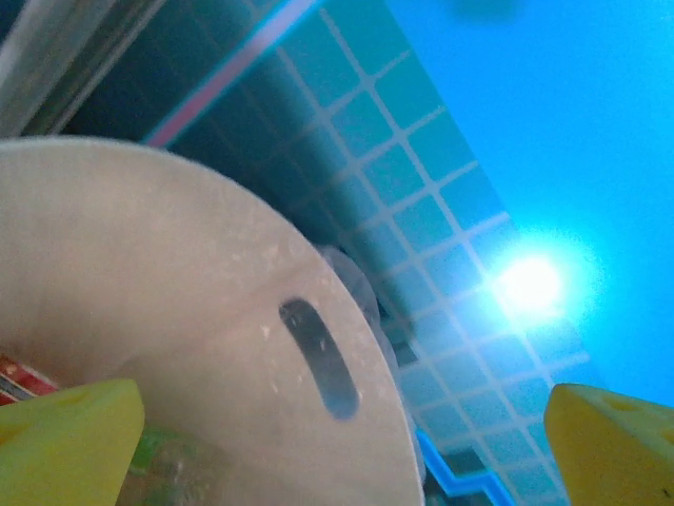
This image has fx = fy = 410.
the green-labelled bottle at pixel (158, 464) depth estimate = 11.4 inches
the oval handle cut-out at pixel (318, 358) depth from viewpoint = 10.8 inches
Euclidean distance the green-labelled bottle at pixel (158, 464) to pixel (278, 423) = 3.7 inches
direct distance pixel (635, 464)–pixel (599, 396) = 0.6 inches
